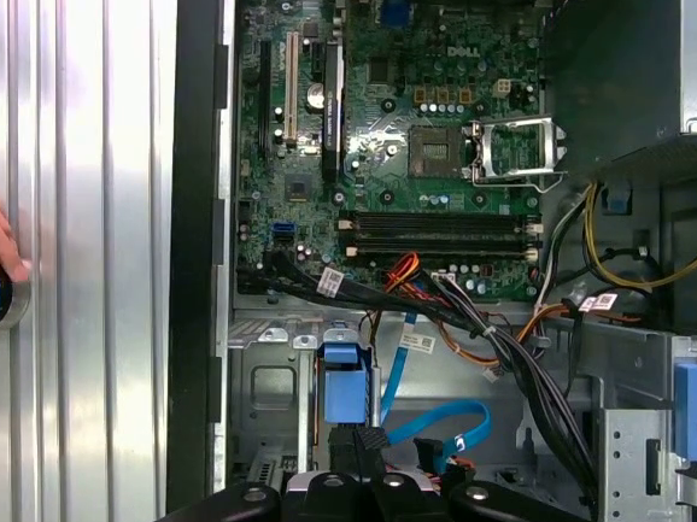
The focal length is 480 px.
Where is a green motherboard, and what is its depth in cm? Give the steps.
Location: (449, 68)
Edges: (386, 267), (391, 17)
Apparent size = √((391 - 386)² + (267 - 17)²) = 250 px
Physical size ≈ 20.2 cm
Distance = focal length × physical size / apparent size = 480 × 20.2 / 250 = 38.8 cm
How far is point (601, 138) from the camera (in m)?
0.317
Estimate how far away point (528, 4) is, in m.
0.350
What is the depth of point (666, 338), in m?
0.245
